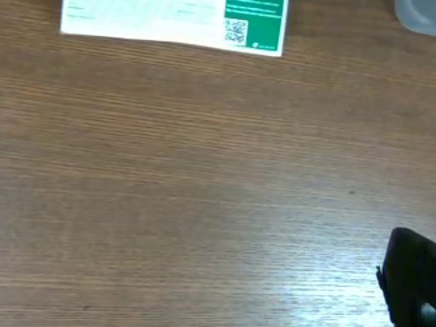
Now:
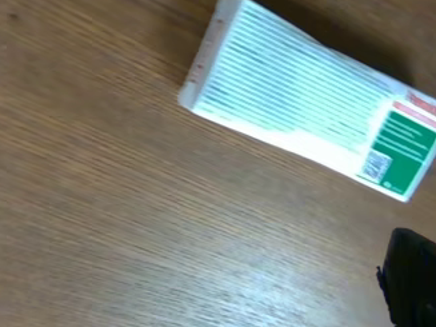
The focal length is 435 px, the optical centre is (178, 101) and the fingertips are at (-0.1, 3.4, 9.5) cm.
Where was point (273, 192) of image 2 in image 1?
[179, 89]
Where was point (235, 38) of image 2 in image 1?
out of view
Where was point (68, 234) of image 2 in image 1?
[19, 169]
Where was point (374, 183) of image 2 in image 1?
[242, 47]
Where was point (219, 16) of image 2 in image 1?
out of view
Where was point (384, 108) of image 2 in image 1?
out of view
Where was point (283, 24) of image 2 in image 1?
out of view
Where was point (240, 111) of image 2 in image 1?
[99, 19]
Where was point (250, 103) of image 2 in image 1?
[104, 10]
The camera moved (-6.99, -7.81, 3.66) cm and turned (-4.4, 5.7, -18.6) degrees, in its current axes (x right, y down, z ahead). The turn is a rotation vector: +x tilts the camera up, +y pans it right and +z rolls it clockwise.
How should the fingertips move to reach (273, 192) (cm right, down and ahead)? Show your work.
In image 1: (179, 89)
Lens distortion: small
With the camera's turn undone = (179, 89) rotated by (4.4, -5.7, 18.6) degrees = (145, 50)
Shift in y = 50 - 192 = -142 px
Pixels from centre = 50 - 101 = -51 px
Depth = (focal length * move down - pixels from centre * move ahead) / shift = (435 * (-7.81) - (-51) * 3.66) / (-142) = (-3397.35 - (-186.66)) / (-142) = -3210.69 / (-142) = 22.6 cm
Right of the camera = (x - centre x) * depth / focal length = (273 - 178) * 22.6 / 435 = 4.9 cm
Down from the camera = (y - centre y) * depth / focal length = (192 - 101) * 22.6 / 435 = 4.7 cm
From the fingertips = (right, down, depth) - fingertips = (4.9, 4.7, 22.6) - (-0.1, 3.4, 9.5) = (5.0, 1.3, 13.1) cm
Would closing now pinch that exact spot? no
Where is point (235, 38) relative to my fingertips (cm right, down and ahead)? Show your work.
In image 1: out of view, so can't triangulate
Depth by eye ≈ 17.4 cm
Right of the camera = (x - centre x) * depth / focal length = (235 - 178) * 17.4 / 435 = 2.3 cm
Down from the camera = (y - centre y) * depth / focal length = (38 - 101) * 17.4 / 435 = -2.5 cm
From the fingertips = (right, down, depth) - fingertips = (2.3, -2.5, 17.4) - (-0.1, 3.4, 9.5) = (2.4, -5.9, 7.9) cm
Would closing now pinch that exact spot? no
